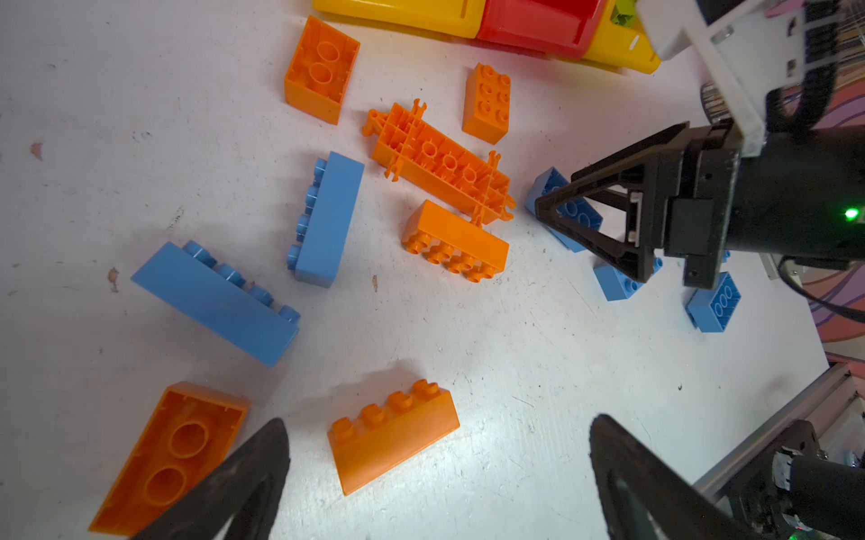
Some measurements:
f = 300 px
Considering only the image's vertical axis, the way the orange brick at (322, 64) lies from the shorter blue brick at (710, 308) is up.
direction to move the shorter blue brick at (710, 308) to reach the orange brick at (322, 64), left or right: left
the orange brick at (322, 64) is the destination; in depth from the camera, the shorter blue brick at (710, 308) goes closer
